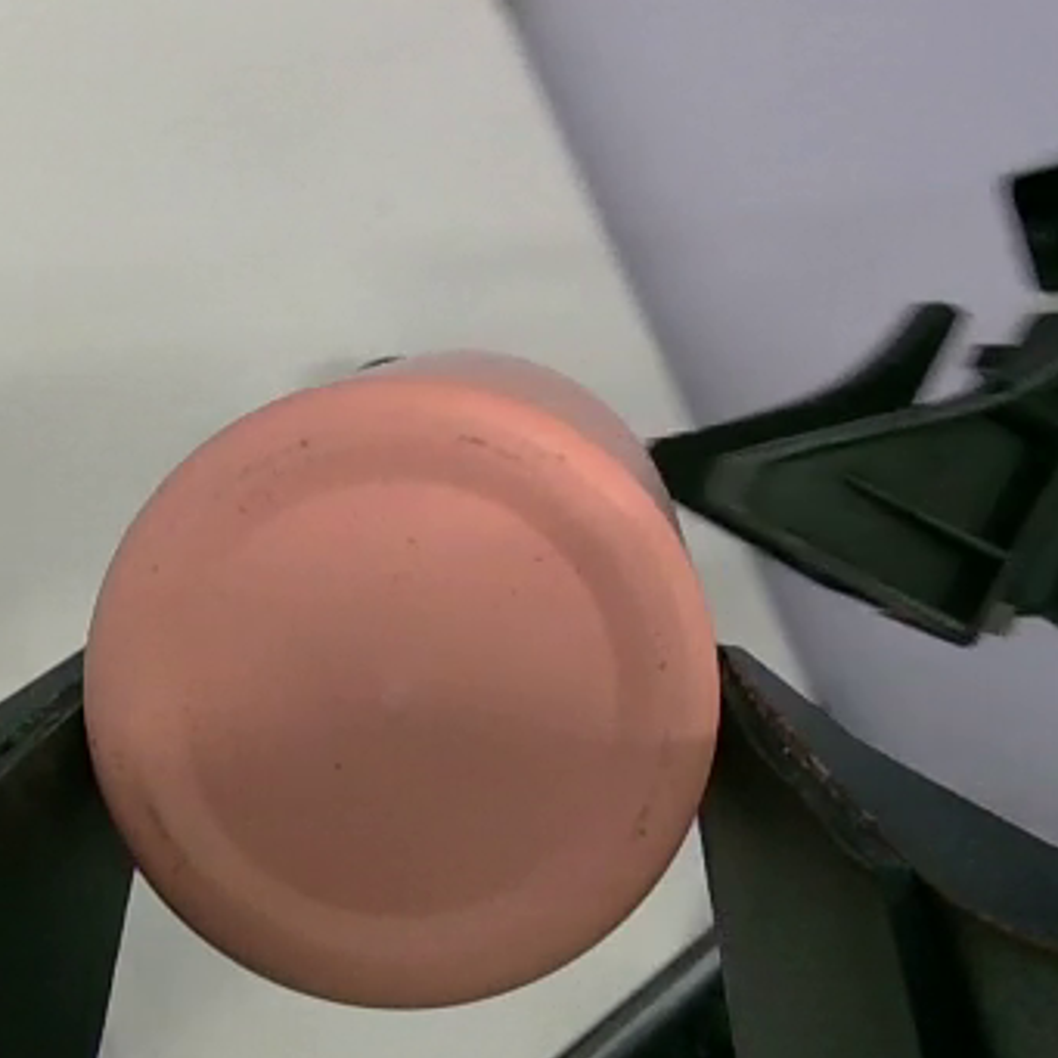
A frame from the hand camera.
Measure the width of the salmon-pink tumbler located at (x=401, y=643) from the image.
About 5.9 cm across.
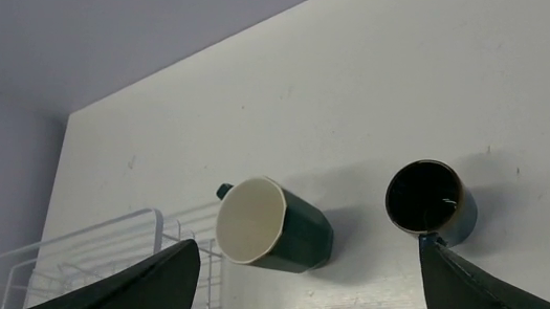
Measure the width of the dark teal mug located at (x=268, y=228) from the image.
About 7.6 cm across.
